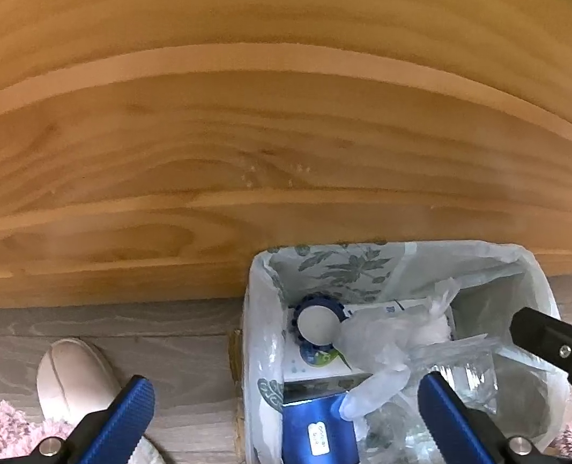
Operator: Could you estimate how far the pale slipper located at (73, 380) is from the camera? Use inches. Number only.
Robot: 10.7
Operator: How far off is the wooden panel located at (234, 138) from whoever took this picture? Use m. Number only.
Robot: 0.120
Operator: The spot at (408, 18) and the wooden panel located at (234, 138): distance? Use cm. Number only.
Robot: 7.5
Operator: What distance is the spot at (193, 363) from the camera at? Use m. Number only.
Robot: 0.354
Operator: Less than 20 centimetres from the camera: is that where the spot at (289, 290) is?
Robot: no
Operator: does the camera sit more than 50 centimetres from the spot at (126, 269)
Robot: no
